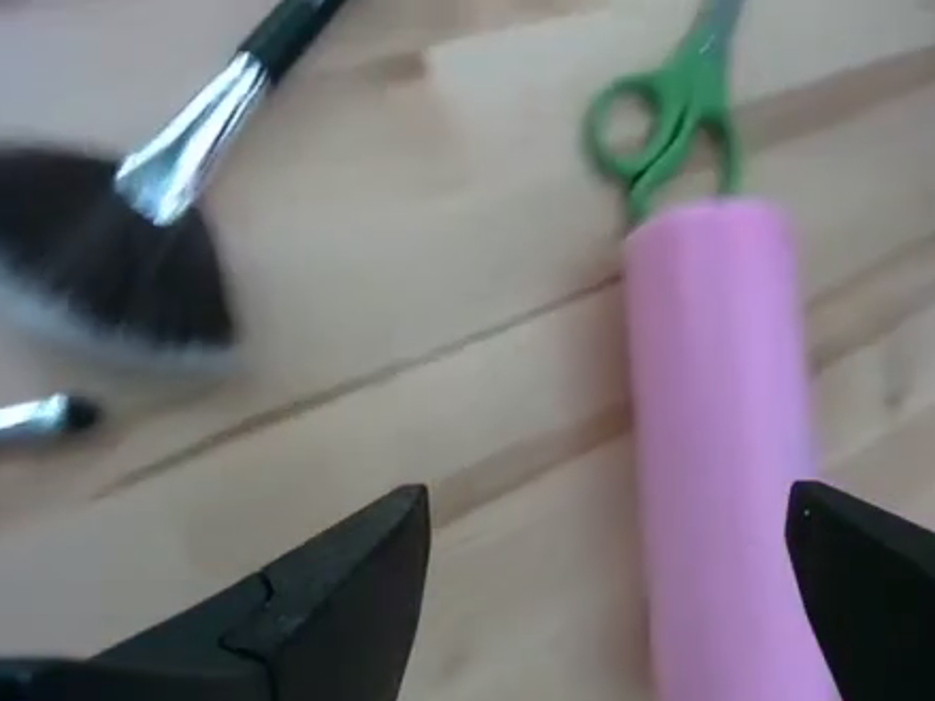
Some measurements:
- Exercise: find the lateral displacement from the fingertips to the fluffy brush.
(A) left: 11.5 centimetres
(B) right: 11.5 centimetres
- A
- From the wrist camera view, how far is the bottle from the fingertips?
(A) 10.8 centimetres
(B) 7.3 centimetres
- B
- How far does the hand have to reach forward to get level with the fluffy brush?
(A) 3.5 centimetres
(B) 6.1 centimetres
(C) 2.0 centimetres
(D) 1.2 centimetres
- B
